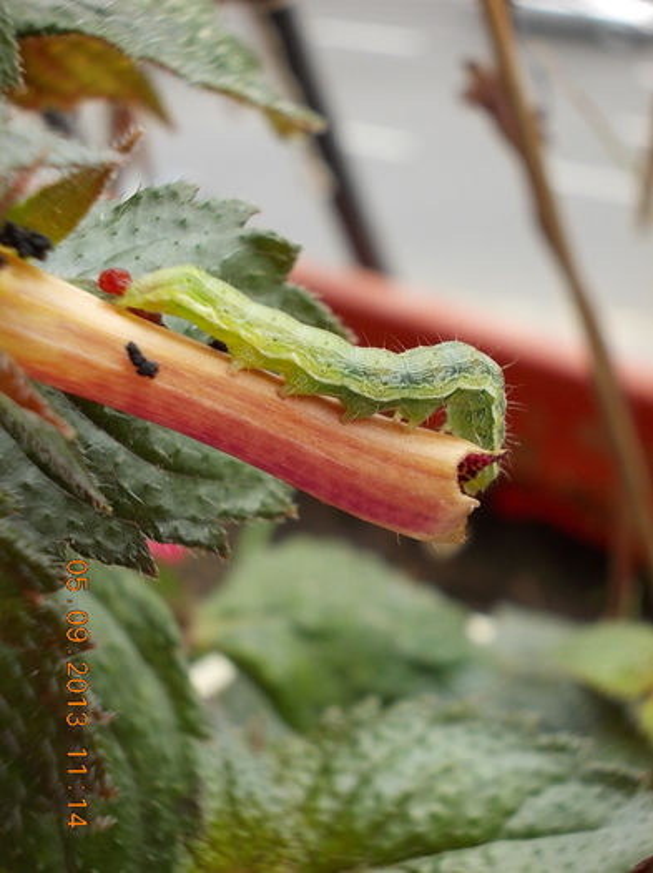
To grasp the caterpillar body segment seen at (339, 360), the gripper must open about 0.4 centimeters.
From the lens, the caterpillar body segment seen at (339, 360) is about 11.0 centimeters away.
